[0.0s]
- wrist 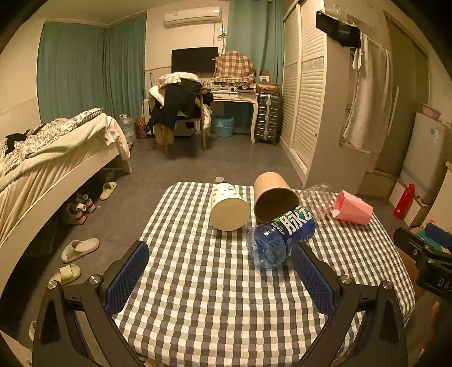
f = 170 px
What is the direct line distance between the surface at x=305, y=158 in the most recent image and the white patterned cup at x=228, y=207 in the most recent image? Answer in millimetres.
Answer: 1486 millimeters
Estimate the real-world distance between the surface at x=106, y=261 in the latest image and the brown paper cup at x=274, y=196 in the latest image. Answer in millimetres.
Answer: 921 millimeters
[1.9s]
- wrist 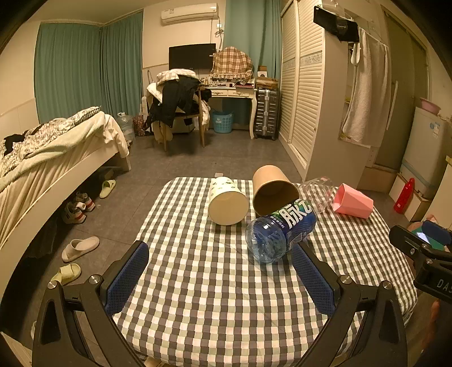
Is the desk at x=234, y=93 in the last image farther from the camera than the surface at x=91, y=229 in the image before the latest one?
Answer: yep
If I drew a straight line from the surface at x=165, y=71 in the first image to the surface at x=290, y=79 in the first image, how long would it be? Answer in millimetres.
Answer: 1938 millimeters
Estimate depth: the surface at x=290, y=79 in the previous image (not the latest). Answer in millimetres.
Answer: 1757 millimeters
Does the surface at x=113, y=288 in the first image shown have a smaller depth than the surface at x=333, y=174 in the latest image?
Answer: yep
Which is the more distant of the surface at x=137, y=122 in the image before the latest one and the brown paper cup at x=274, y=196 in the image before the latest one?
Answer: the surface at x=137, y=122 in the image before the latest one
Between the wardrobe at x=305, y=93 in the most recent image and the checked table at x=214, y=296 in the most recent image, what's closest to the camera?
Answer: the checked table
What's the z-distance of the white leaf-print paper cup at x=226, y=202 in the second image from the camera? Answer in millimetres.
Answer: 292 millimeters
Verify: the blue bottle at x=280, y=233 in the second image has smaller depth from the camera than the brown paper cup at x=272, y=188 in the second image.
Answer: yep
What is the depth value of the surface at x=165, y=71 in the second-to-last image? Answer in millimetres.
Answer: 2243 millimeters
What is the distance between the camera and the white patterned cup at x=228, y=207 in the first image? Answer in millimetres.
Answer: 296 millimeters
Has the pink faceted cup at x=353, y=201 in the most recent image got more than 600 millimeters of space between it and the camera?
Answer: nope
